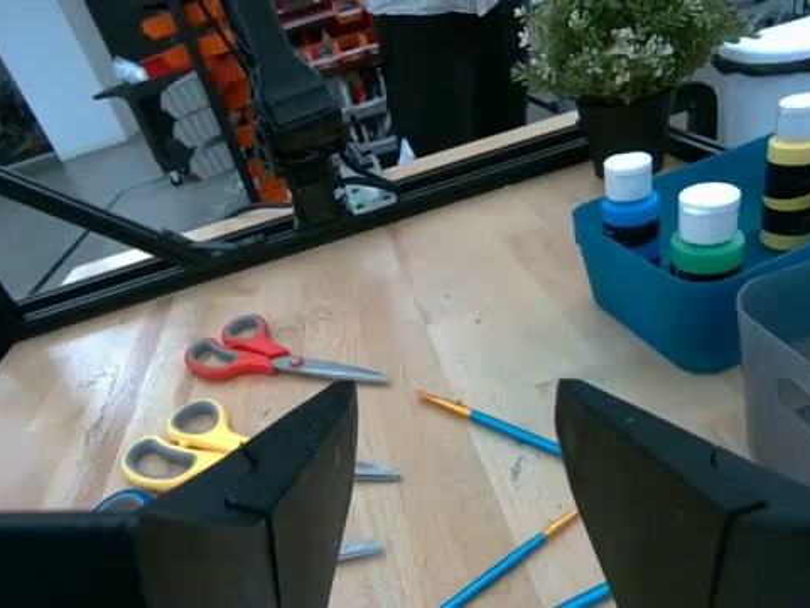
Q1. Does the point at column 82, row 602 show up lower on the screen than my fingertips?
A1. yes

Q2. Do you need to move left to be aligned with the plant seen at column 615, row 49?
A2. no

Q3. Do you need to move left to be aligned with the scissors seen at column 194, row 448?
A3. yes

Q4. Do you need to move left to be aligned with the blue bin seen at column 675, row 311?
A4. no

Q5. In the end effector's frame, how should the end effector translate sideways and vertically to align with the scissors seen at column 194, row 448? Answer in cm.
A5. 14.6 cm to the left, then 15.3 cm down

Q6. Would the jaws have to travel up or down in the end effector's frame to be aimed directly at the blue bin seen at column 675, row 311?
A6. down

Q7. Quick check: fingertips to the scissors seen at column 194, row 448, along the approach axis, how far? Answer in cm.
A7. around 20.3 cm

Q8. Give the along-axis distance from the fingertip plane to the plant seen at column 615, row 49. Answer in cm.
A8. around 37.3 cm

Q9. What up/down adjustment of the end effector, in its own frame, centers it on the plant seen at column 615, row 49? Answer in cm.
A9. 9.6 cm up

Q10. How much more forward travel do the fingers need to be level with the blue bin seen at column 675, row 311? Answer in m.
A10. around 0.175 m

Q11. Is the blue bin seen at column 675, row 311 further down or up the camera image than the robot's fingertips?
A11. up

